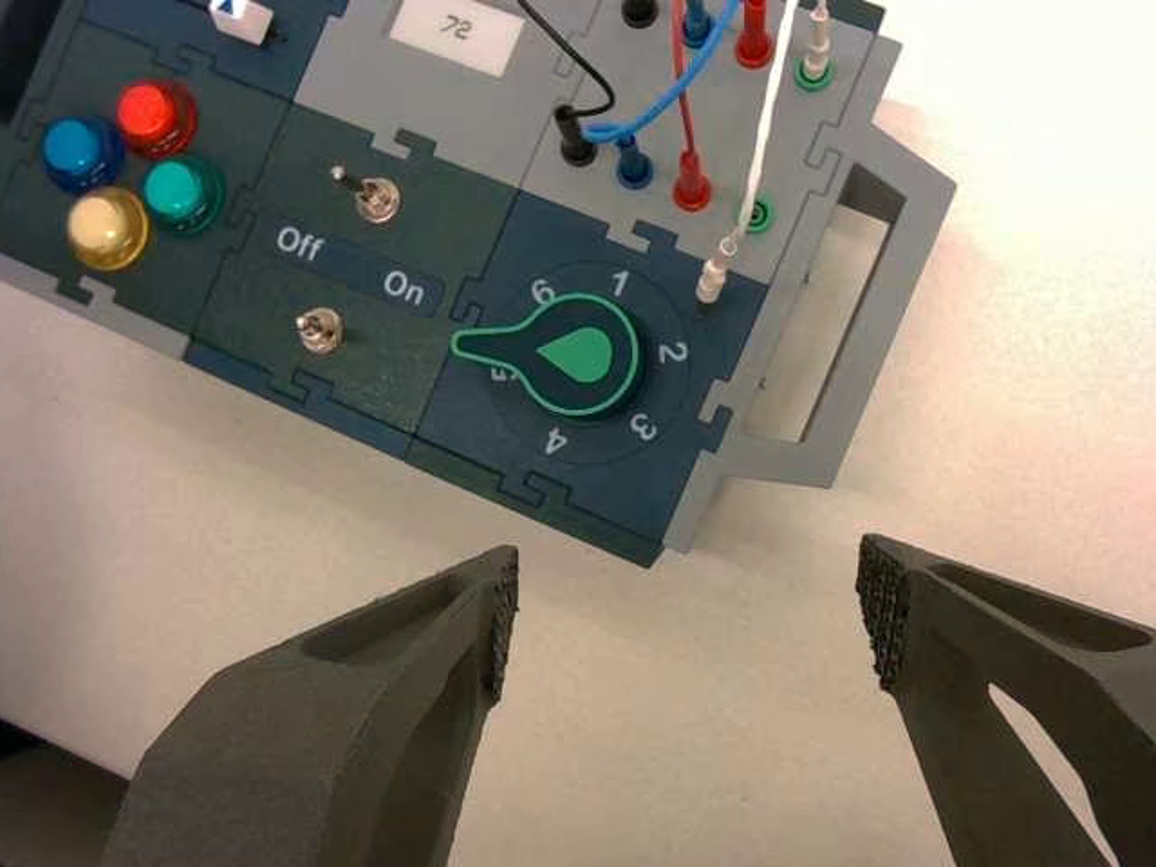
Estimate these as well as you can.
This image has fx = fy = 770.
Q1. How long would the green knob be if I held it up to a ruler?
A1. 64 mm.

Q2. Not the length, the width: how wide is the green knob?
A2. 36 mm.

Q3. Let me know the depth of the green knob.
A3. 261 mm.

